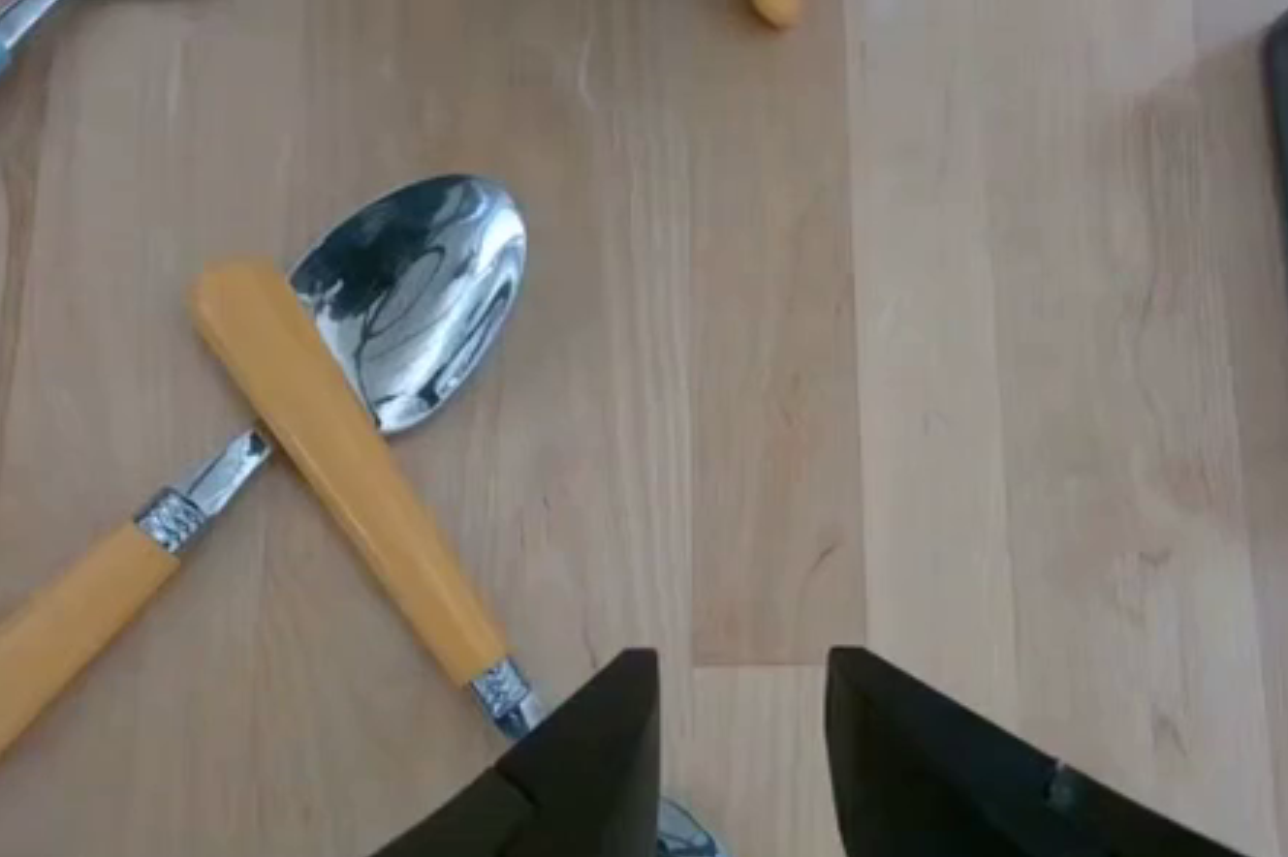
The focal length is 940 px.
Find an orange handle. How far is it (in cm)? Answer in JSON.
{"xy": [248, 312], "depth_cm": 18.3}
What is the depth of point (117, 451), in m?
0.180
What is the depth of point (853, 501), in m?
0.238
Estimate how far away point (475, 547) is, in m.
0.202
